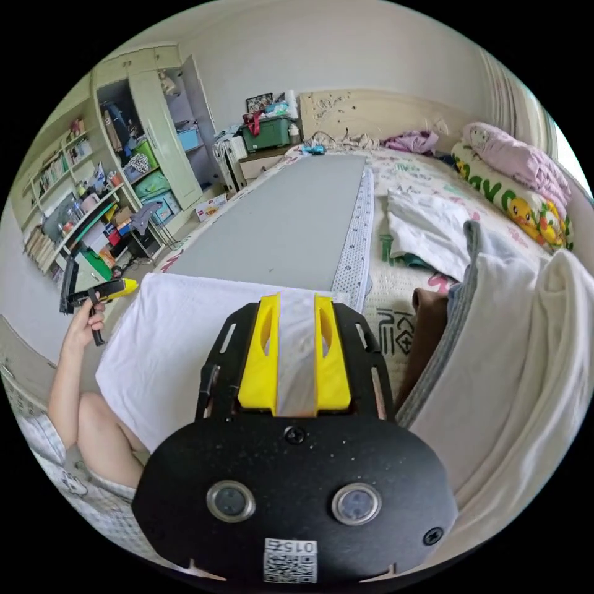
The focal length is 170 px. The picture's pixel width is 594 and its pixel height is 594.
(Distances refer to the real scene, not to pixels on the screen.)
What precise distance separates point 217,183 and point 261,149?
1247 mm

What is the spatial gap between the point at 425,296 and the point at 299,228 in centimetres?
33.6

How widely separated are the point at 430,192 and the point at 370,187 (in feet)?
0.91

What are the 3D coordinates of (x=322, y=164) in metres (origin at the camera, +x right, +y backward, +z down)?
(0.139, -0.834, -0.787)

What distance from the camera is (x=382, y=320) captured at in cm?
26.7

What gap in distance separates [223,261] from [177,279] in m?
0.12

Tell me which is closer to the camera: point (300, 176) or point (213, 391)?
point (213, 391)

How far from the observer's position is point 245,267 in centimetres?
37.5

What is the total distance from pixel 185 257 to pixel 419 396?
61.3cm

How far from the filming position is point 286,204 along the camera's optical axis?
0.54 meters

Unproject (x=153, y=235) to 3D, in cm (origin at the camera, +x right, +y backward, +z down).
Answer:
(-171.5, -155.7, -76.6)

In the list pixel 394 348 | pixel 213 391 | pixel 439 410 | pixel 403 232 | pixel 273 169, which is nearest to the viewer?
pixel 213 391

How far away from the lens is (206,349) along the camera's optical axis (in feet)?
0.82

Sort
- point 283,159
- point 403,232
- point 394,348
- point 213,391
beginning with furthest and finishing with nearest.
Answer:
1. point 283,159
2. point 403,232
3. point 394,348
4. point 213,391

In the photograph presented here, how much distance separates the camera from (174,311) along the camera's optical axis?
0.30 metres

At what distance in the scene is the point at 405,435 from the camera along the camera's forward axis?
42 mm

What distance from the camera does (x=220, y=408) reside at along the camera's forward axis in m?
0.06

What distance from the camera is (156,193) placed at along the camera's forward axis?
1508 millimetres

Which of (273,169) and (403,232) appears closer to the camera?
(403,232)

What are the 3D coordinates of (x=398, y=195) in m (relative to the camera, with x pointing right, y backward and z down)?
(0.311, -0.429, -0.322)

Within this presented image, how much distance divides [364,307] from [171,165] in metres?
2.71

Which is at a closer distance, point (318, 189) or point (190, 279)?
point (190, 279)

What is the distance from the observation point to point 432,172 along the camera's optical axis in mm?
684
